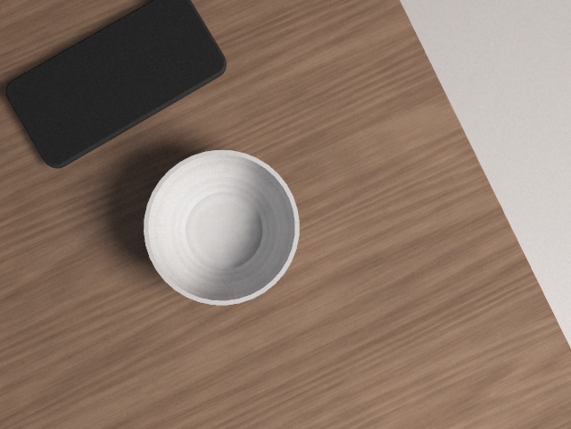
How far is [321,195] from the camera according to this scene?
0.613 m

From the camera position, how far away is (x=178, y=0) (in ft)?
2.011

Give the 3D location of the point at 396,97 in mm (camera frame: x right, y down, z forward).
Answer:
(81, -85, 620)

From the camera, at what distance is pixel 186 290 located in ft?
1.858

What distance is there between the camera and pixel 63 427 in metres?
0.593

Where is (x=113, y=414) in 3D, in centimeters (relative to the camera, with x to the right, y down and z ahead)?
(-12.0, 14.0, 59.5)

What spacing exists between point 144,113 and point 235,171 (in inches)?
3.11

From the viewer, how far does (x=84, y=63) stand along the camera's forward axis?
1.991ft

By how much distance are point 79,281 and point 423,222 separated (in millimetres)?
249

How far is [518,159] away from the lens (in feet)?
5.189

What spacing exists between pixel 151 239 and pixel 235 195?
72 millimetres

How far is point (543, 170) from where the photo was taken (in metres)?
1.581

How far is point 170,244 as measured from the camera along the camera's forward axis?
59.2 centimetres

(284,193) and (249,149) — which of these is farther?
(249,149)

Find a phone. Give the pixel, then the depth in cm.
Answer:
(115, 79), 60.7 cm

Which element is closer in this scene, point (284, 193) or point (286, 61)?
point (284, 193)

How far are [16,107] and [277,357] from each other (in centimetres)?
25.6
